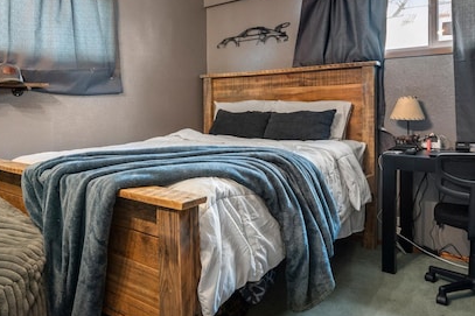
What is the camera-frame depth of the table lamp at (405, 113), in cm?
247.5
